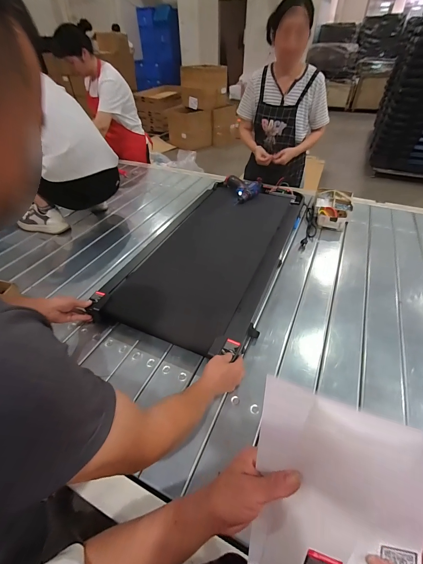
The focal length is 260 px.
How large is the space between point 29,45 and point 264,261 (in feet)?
2.554

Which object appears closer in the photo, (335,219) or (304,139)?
(335,219)

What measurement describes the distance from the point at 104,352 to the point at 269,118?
1442 millimetres

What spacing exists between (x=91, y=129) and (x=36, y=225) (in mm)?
536

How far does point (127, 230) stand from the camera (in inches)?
53.58

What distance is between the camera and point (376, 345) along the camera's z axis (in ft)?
2.535

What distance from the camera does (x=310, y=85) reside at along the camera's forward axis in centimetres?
132.3

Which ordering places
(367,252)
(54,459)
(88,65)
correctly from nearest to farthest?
(54,459) < (367,252) < (88,65)

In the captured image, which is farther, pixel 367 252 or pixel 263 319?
pixel 367 252

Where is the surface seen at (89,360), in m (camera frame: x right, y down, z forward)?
(-0.343, 0.221, 0.742)

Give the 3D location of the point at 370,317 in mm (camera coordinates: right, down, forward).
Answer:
(513, 115, 850)

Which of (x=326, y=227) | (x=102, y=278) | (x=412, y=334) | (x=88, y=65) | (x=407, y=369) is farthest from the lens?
(x=88, y=65)

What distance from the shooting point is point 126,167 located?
81.72 inches

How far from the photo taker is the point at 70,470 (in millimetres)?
247

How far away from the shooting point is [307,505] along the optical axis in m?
0.270

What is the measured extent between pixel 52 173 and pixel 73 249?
1.202 ft

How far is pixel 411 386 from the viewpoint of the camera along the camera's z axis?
0.688m

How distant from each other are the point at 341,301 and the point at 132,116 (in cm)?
195.8

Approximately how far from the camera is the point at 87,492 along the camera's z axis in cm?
50.9

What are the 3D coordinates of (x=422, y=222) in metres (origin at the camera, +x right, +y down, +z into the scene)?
(1.057, -0.296, 1.316)

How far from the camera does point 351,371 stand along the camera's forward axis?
0.714 m

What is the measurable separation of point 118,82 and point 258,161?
1160mm

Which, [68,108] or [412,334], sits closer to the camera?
[412,334]
